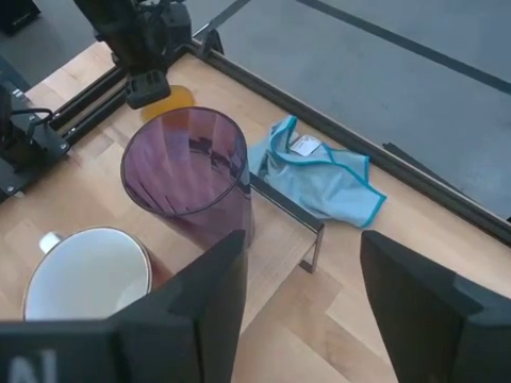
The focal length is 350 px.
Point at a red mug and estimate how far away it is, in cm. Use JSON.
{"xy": [87, 287], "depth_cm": 24.8}
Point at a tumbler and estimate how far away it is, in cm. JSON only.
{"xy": [188, 169], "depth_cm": 32.0}
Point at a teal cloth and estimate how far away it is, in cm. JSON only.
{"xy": [327, 182], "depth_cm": 54.2}
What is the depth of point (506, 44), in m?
1.834
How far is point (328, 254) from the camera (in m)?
0.515
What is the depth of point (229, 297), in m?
0.077
